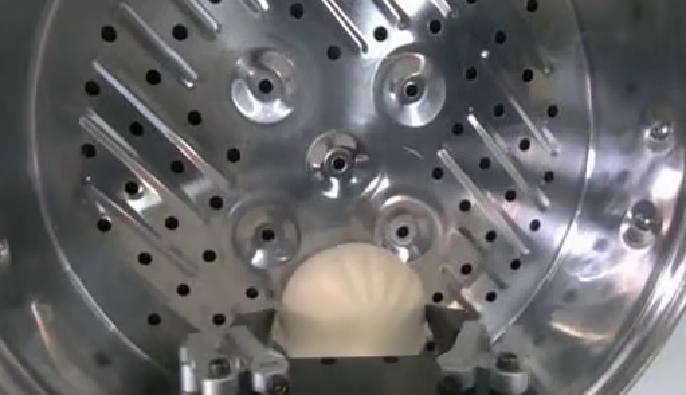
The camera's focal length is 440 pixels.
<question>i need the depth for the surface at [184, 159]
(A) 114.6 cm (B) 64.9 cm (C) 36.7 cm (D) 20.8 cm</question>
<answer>D</answer>
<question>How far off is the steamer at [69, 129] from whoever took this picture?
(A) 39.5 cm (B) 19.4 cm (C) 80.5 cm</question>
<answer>B</answer>
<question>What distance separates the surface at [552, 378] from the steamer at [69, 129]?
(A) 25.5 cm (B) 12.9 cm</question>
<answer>A</answer>
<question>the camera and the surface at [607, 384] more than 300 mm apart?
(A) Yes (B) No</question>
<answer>B</answer>
